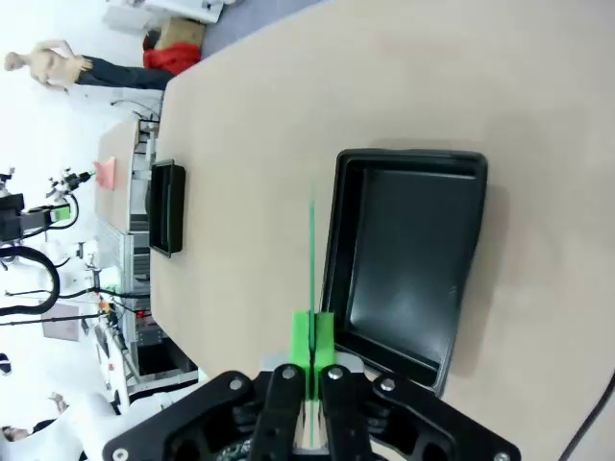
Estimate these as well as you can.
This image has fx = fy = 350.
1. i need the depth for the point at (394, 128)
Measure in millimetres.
298 mm.
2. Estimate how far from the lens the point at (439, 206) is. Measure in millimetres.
269 mm.
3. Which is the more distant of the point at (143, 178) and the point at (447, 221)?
The point at (143, 178).
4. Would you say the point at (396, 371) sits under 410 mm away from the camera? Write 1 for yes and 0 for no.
1
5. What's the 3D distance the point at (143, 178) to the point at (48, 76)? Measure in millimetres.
1660 mm.
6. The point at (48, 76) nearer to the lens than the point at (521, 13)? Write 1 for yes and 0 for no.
0
